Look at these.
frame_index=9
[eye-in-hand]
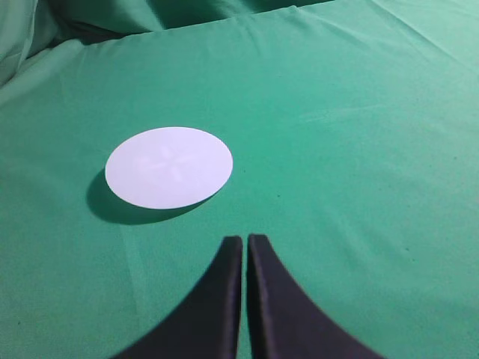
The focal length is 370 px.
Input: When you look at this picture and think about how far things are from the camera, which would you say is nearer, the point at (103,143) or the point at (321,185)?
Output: point at (321,185)
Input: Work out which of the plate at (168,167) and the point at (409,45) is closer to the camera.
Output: plate at (168,167)
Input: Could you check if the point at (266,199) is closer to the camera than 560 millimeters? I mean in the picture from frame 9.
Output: Yes
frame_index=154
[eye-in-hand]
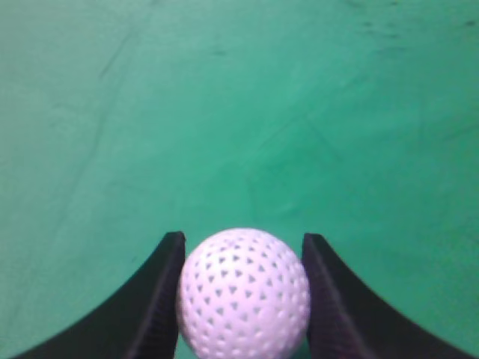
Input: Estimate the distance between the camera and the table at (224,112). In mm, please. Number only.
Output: 184
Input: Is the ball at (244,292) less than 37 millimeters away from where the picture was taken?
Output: No
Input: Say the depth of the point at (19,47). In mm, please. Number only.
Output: 189
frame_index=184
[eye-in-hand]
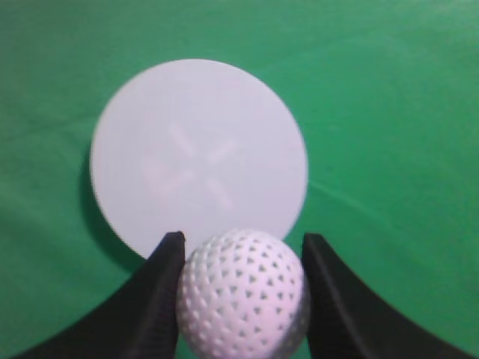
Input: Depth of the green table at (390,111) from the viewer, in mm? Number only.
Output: 200
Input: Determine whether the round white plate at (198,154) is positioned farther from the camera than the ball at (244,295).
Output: Yes
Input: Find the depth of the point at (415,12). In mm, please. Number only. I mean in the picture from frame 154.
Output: 185
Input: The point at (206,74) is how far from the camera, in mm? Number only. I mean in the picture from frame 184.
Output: 206
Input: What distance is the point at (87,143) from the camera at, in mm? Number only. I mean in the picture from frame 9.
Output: 404
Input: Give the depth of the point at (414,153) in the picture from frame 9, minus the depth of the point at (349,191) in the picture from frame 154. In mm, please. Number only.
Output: 152
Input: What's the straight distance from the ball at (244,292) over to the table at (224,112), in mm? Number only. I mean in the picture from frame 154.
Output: 110
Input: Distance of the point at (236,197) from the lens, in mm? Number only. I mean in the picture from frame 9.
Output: 315
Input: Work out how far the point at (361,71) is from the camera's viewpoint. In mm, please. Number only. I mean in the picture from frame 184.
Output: 202
